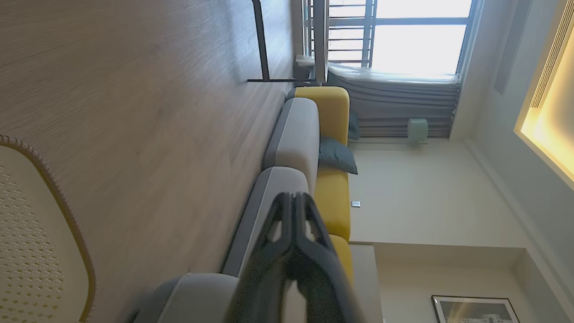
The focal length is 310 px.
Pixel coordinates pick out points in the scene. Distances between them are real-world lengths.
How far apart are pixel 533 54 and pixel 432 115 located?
1.279 m

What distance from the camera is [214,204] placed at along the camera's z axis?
52.92 inches

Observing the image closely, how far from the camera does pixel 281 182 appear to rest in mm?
1839

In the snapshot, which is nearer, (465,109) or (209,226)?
(209,226)

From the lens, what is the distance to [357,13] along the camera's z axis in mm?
3666

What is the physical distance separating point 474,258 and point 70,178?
2942 mm

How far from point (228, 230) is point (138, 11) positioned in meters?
1.005

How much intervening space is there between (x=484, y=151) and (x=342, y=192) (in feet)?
6.881

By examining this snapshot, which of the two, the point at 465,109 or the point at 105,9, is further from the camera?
the point at 465,109

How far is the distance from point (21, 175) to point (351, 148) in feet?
12.156

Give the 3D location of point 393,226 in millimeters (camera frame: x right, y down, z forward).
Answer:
(955, 583, 2740)

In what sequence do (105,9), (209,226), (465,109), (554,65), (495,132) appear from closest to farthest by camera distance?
1. (105,9)
2. (209,226)
3. (554,65)
4. (495,132)
5. (465,109)

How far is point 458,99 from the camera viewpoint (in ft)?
12.080

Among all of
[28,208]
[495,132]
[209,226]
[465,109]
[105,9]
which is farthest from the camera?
[465,109]

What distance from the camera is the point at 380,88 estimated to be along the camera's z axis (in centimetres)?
377.8

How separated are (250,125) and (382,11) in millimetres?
2732

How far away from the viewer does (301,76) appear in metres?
3.524

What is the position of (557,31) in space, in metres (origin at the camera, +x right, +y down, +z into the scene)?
(2.157, -1.040, 2.295)

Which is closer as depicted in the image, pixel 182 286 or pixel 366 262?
pixel 182 286

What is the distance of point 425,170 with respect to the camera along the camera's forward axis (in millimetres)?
3443

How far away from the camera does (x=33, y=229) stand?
43.7 centimetres

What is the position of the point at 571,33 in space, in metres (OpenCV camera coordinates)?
(2.251, -1.015, 2.257)

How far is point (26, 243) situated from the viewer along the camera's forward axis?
1.469ft
